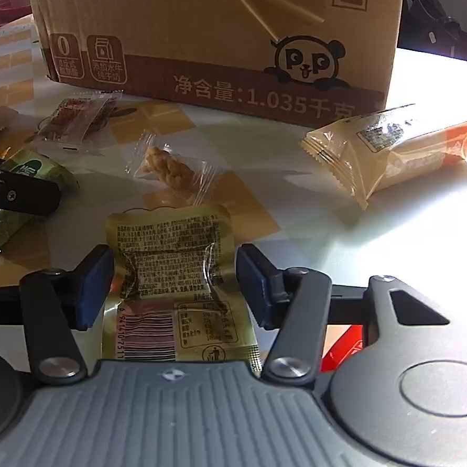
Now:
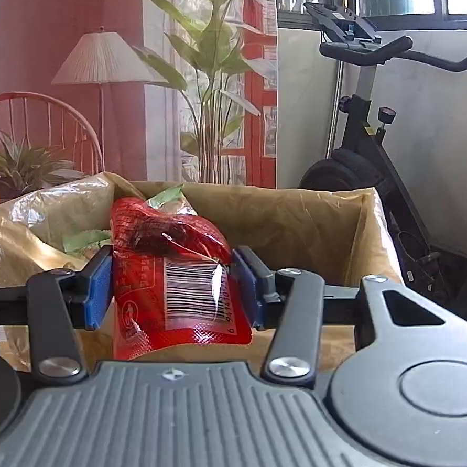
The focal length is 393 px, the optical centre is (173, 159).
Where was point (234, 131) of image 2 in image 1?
out of view
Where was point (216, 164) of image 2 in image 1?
out of view
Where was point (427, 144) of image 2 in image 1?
out of view
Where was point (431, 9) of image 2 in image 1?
out of view
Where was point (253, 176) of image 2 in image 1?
out of view
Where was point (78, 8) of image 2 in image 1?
out of view
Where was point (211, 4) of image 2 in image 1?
out of view
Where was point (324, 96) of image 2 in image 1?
out of view
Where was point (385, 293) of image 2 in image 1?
on the gripper
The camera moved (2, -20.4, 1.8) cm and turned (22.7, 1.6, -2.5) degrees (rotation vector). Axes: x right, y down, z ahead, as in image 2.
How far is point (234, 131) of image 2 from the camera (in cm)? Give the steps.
Match in image 1: out of view, so can't triangulate
Estimated depth ≈ 103.6 cm
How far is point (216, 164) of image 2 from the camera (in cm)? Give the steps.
Match in image 1: out of view, so can't triangulate
Estimated depth ≈ 103.8 cm
